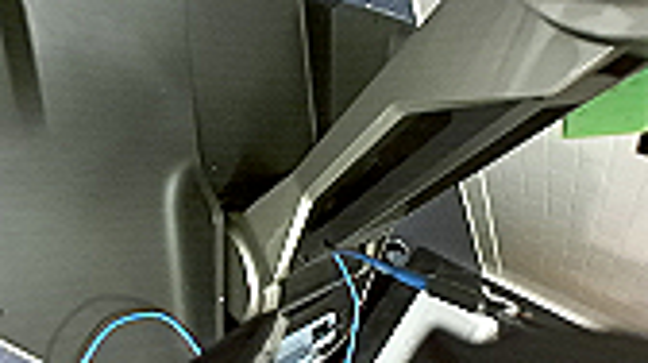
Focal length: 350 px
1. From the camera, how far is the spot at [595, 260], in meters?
around 1.38m
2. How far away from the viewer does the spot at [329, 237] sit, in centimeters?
around 29cm
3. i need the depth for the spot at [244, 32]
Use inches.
around 17in
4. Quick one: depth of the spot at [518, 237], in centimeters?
around 162cm
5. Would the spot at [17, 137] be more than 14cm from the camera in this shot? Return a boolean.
true
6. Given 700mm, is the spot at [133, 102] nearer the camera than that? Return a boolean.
true
